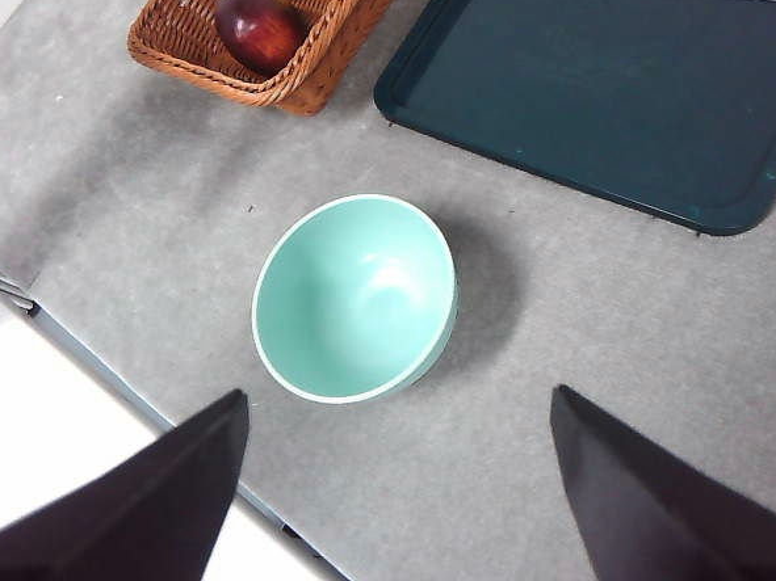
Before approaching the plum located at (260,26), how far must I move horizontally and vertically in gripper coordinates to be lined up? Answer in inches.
Left 4.0 inches, then up 3.0 inches.
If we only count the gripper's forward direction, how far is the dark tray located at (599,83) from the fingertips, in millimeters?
286 millimeters.
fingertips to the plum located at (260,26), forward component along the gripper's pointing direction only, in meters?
0.362 meters.
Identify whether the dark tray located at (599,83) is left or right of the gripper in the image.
Right.
